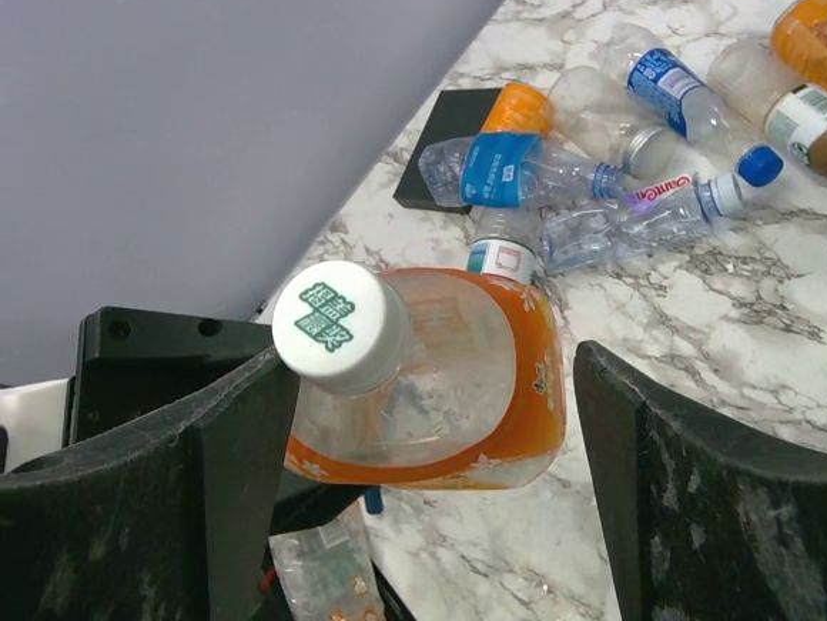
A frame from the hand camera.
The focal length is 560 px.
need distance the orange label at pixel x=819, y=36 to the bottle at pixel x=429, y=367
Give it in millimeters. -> It's about 477 mm.
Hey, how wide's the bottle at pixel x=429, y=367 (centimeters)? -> Approximately 6.6 cm.
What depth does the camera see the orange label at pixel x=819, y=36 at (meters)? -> I'd estimate 0.452 m.
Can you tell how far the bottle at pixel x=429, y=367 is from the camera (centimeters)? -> The bottle at pixel x=429, y=367 sits about 15.8 cm away.
